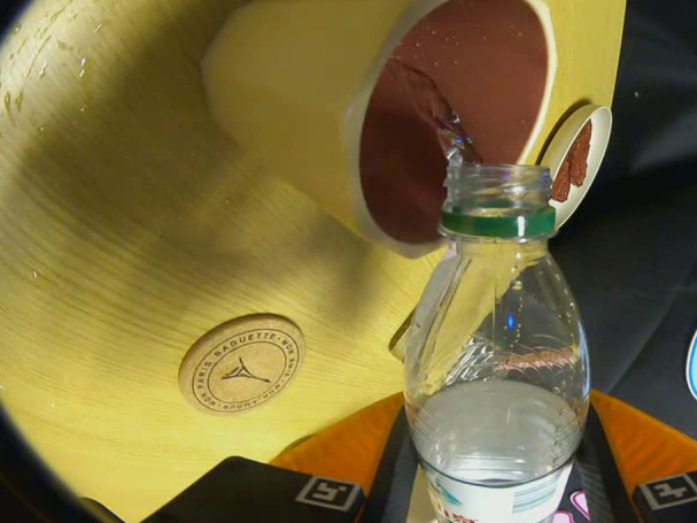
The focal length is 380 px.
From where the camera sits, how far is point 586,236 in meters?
0.545

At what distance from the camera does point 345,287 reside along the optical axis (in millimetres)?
281

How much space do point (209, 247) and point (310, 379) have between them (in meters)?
0.168

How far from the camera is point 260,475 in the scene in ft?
0.274

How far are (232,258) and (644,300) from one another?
580 mm

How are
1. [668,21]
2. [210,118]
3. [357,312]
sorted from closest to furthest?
[210,118] < [357,312] < [668,21]

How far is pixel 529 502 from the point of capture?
95mm

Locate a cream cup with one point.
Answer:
[308, 84]

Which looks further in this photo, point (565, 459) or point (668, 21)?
point (668, 21)

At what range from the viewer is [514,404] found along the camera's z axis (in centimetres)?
8.8

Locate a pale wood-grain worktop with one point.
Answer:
(101, 245)

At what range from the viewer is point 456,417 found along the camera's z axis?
9.6 cm

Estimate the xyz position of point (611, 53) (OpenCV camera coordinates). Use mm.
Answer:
(343, -353, 362)

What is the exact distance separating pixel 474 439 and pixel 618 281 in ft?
1.821

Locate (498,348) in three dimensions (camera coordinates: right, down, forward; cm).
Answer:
(3.7, 2.6, 8.8)

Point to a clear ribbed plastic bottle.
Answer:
[496, 361]

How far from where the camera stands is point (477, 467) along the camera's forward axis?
95mm

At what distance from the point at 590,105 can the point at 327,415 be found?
0.533m

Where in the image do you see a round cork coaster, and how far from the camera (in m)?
(241, 367), 0.240 m

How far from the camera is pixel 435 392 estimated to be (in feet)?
0.326

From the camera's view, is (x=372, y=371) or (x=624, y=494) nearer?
(x=624, y=494)
